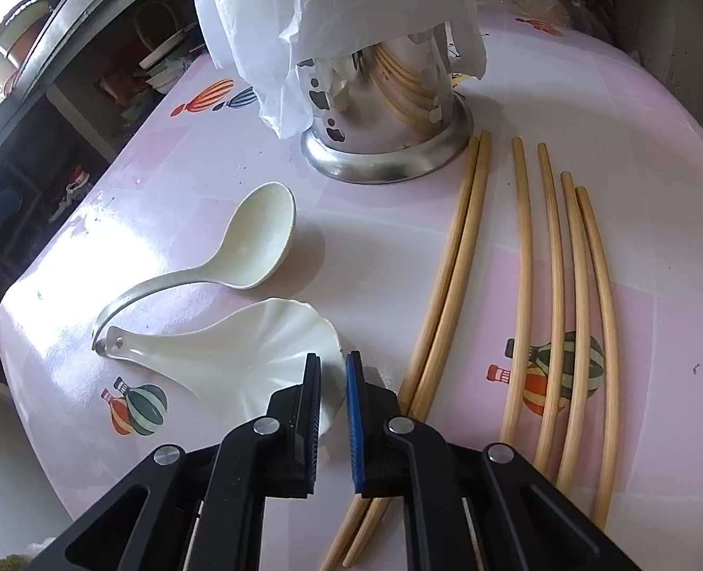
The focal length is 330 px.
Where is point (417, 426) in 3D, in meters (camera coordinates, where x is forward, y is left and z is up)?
(0.079, -0.018, -0.037)

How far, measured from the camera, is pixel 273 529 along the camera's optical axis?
110 millimetres

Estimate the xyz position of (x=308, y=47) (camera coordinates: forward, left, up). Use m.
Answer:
(0.099, 0.015, 0.091)

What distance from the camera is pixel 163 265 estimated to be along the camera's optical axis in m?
0.199

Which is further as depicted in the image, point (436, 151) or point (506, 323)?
point (436, 151)

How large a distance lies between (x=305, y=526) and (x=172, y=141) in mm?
361

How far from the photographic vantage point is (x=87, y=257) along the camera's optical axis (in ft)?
0.777

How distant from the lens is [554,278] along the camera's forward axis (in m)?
0.128

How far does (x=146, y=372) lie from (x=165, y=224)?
0.120 meters

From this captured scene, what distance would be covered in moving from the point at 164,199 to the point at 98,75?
938 millimetres

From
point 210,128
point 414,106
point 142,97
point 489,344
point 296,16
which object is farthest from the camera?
point 142,97

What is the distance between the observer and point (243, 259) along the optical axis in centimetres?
16.8

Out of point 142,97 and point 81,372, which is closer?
point 81,372

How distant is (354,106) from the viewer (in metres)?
0.148

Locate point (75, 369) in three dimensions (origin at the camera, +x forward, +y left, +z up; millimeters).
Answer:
(172, 207, -64)

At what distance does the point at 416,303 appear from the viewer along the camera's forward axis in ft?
0.474

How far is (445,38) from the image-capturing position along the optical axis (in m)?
0.130

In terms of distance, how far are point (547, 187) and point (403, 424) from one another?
0.147 m

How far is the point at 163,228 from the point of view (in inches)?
8.61

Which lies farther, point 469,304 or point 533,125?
point 533,125

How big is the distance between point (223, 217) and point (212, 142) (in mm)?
109

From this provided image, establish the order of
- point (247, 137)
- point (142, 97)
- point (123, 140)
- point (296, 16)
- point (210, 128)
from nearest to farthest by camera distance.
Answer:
1. point (296, 16)
2. point (247, 137)
3. point (210, 128)
4. point (142, 97)
5. point (123, 140)

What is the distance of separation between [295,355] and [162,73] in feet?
2.704
